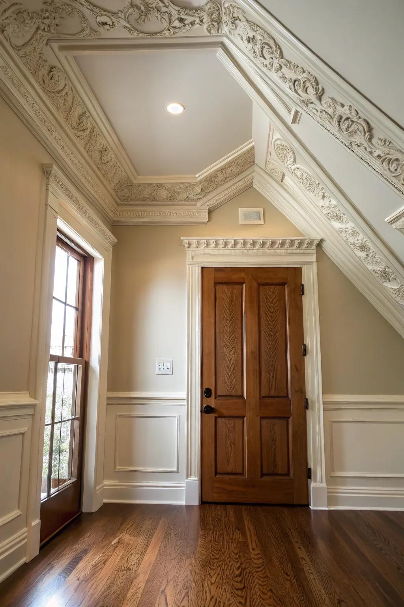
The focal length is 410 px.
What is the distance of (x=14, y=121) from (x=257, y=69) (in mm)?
1395

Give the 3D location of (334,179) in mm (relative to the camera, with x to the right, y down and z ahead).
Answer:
(921, -863, 2852)

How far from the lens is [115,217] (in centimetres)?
388

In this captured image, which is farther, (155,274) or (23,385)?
(155,274)

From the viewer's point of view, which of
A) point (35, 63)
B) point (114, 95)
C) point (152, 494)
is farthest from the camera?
point (152, 494)

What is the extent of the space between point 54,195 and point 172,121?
109 cm

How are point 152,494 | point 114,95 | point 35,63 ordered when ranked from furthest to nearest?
point 152,494 → point 114,95 → point 35,63

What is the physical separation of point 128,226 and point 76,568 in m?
2.76

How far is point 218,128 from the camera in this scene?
10.5 ft

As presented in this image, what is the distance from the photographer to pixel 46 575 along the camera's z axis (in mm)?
2146

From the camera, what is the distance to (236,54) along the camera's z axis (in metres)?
2.36

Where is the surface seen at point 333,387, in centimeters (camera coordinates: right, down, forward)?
(114, 72, 353)

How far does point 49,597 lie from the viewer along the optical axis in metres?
1.95

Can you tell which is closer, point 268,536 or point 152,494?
point 268,536

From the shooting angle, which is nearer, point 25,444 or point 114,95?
point 25,444

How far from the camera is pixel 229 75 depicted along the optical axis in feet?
8.52

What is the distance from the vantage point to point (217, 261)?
3.75 m

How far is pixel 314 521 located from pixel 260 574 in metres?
1.01

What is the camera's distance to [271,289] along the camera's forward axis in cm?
371

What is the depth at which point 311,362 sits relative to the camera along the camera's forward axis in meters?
3.56

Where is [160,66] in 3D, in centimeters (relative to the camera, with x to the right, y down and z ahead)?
(-25, -144, 250)

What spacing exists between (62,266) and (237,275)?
153 cm

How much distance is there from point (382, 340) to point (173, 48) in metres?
2.75
